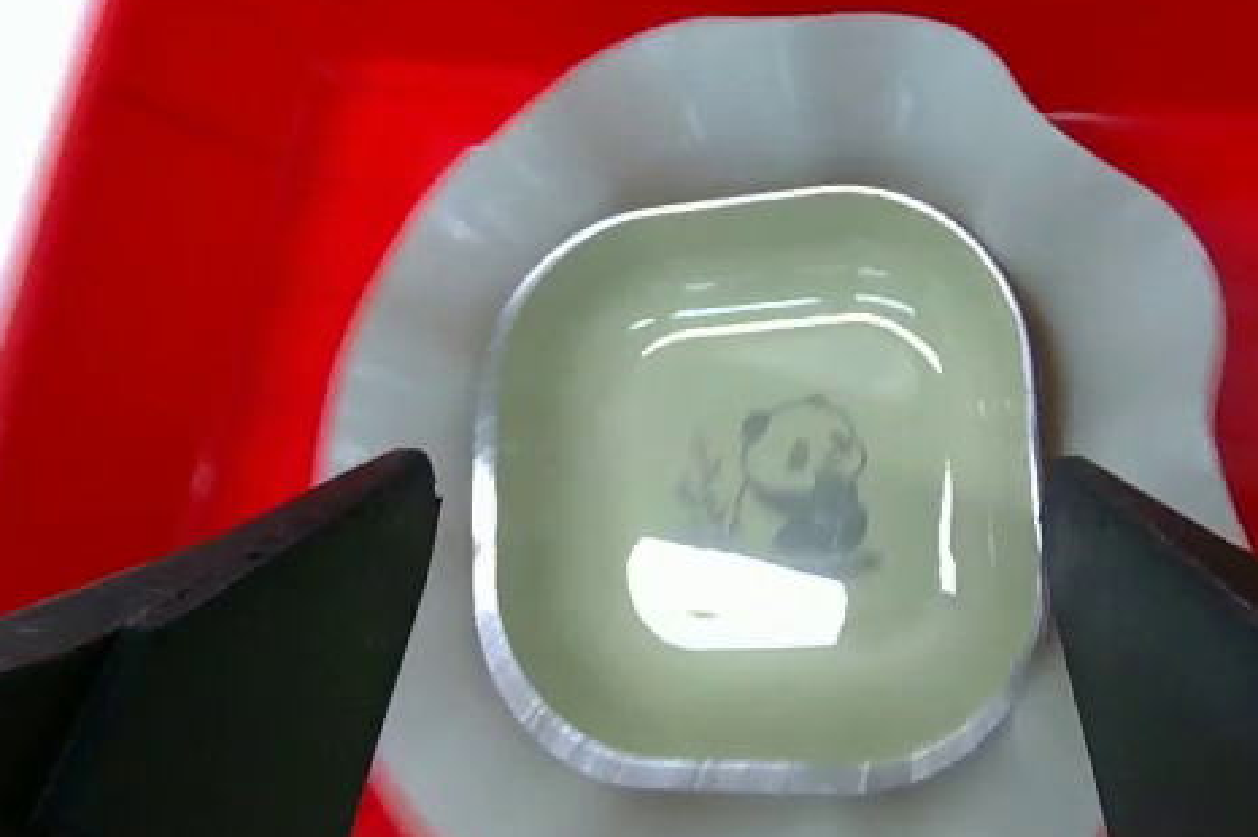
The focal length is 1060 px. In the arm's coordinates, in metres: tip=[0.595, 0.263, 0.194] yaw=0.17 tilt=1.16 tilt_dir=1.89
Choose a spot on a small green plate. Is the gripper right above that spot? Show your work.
Small green plate: at (759, 579)
Going straight down, the gripper lands at: (918, 543)
Gap right in the picture: about -0.042 m
Gap up in the picture: about -0.007 m
Picture right, in the arm's axes = (cos(yaw), sin(yaw)) = (cos(0.17), sin(0.17)) = (0.986, 0.169)
Picture up, in the arm's axes = (-sin(yaw), cos(yaw)) = (-0.169, 0.986)
Move = gap right * picture right + gap up * picture up = -0.042 * (0.986, 0.169) + (-0.007) * (-0.169, 0.986) = (-0.040, -0.014) m
Target = tip + move = (0.595, 0.263) + (-0.040, -0.014) = (0.555, 0.249) m
Length of the move = sqrt((-0.040)^2 + (-0.014)^2) = 0.042 m
Lined up (within 0.02 m)? 0.042 >= 0.02, so no
